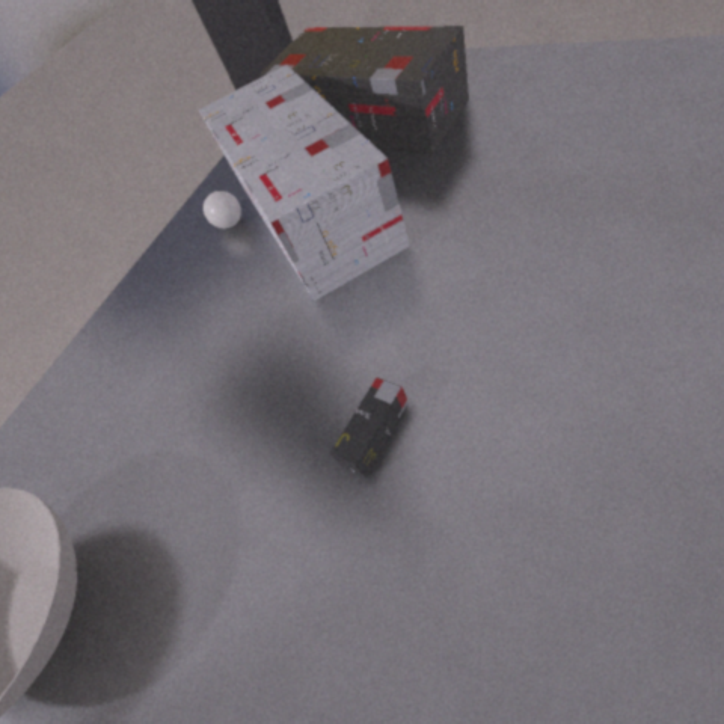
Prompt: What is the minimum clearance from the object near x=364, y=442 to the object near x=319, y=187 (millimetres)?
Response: 127 millimeters.

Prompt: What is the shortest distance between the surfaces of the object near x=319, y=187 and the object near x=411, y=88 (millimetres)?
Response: 10 millimeters.

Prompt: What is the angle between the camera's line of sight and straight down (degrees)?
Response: 36 deg.

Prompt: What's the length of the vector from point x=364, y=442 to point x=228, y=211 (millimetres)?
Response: 330 millimeters.

